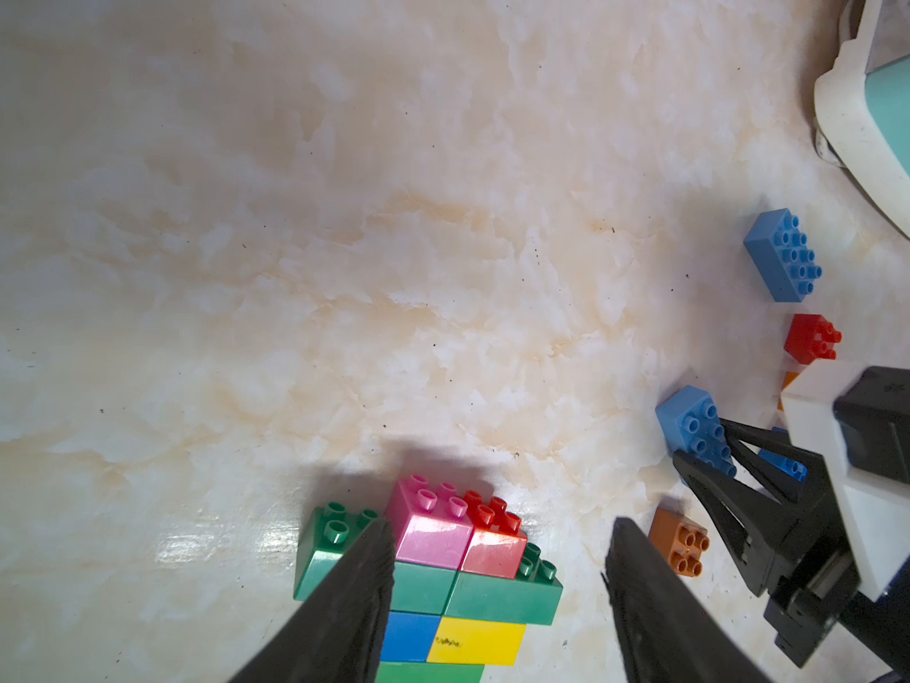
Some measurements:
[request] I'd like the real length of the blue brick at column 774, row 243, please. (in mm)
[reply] 68 millimeters
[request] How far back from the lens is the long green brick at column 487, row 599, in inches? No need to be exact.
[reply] 7 inches
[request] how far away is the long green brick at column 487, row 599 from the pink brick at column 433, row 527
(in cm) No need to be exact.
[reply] 5 centimeters
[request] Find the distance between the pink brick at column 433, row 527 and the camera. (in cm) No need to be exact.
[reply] 16 centimeters
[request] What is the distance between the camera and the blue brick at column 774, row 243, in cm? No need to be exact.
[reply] 28 centimeters
